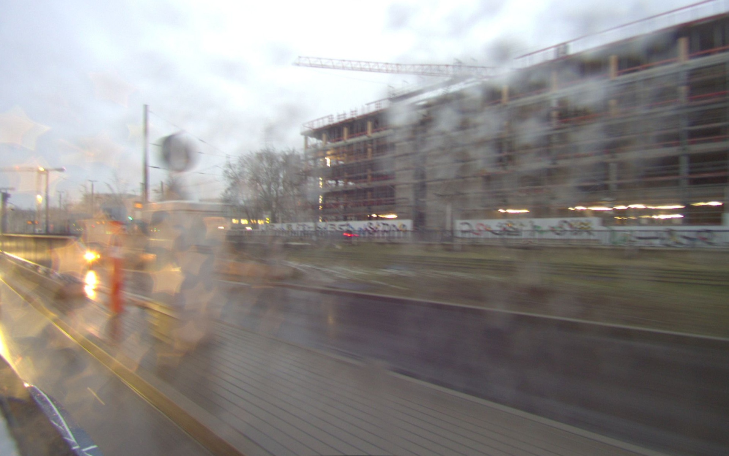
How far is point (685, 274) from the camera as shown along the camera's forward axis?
13.2 m

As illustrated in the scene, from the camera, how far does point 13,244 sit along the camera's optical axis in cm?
1560

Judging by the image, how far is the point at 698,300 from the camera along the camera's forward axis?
779 centimetres

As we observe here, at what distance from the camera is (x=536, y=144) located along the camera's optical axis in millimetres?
44326

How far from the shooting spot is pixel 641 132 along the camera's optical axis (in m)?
38.8

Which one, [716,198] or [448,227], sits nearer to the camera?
[716,198]

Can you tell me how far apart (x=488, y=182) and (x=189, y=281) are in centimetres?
4149

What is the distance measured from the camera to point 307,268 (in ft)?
55.1

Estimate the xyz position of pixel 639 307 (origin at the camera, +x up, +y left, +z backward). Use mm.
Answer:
(-1397, -4961, -6698)

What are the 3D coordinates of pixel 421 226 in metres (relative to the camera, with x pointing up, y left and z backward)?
(0.09, -9.15, -55.53)

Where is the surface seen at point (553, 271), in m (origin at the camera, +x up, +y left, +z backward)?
(-1.67, -7.39, -14.42)

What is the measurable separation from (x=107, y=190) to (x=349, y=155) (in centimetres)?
3723

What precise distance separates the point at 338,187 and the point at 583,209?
3724cm

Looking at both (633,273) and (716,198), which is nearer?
(633,273)

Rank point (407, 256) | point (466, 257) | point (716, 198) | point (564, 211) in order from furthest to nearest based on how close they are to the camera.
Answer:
point (564, 211) → point (716, 198) → point (407, 256) → point (466, 257)

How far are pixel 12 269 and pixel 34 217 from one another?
55.0 m

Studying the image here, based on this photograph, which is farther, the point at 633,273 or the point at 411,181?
the point at 411,181

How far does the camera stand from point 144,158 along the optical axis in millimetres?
25759

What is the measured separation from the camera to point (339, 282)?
1162 centimetres

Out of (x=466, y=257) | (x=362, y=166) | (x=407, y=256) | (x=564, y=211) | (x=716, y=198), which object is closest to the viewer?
(x=466, y=257)

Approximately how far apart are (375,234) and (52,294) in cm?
4134

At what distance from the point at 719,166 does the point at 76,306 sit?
172ft

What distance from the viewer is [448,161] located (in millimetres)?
50002
